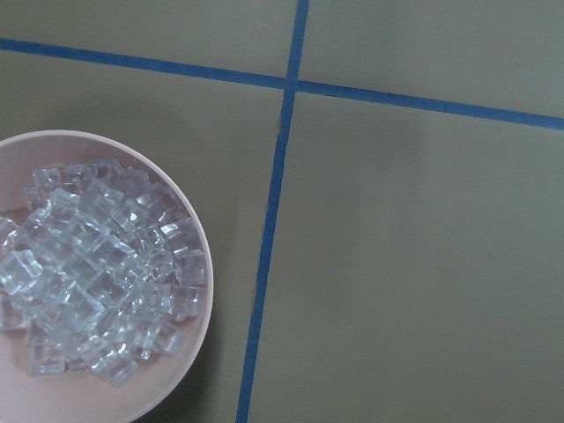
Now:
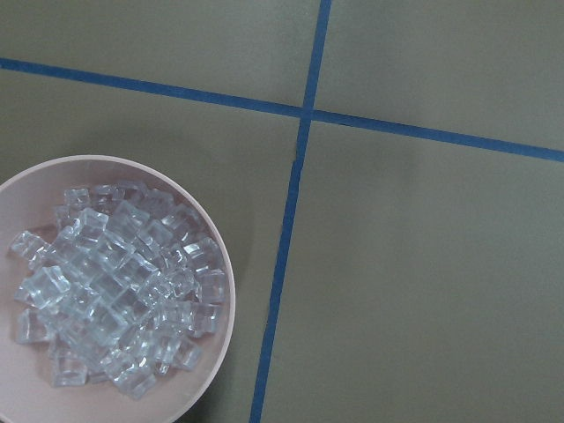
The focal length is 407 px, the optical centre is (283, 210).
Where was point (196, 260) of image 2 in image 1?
[174, 240]
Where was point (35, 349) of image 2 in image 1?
[11, 337]
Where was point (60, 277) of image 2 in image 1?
[32, 261]
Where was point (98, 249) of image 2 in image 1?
[71, 232]
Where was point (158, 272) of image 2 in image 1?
[134, 254]
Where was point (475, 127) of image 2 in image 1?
[470, 95]
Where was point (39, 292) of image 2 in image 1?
[10, 277]
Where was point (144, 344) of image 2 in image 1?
[121, 329]
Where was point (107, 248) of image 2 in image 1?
[80, 231]
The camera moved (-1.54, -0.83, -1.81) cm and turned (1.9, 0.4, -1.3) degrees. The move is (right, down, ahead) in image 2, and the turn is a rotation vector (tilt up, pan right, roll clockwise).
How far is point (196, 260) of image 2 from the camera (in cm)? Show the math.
Match in image 1: (174, 240)
Lens distortion: small
Without the rotation = (174, 240) rotated by (-1.9, -0.4, 1.3) degrees = (170, 251)
Shift in x = 170 - 196 = -26 px
Pixels from centre = 170 - 283 = -113 px
Depth = (focal length * move right - pixels from centre * move ahead) / shift = (407 * (-1.54) - (-113) * (-1.81)) / (-26) = (-626.78 - 204.53) / (-26) = -831.31 / (-26) = 32.0 cm
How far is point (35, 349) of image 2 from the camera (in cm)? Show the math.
Match in image 1: (11, 337)
Lens distortion: small
Without the rotation = (11, 337) rotated by (-1.9, -0.4, 1.3) degrees = (1, 346)
Shift in x = 1 - 35 = -34 px
Pixels from centre = 1 - 283 = -282 px
Depth = (focal length * move right - pixels from centre * move ahead) / shift = (407 * (-1.54) - (-282) * (-1.81)) / (-34) = (-626.78 - 510.42) / (-34) = -1137.2 / (-34) = 33.4 cm
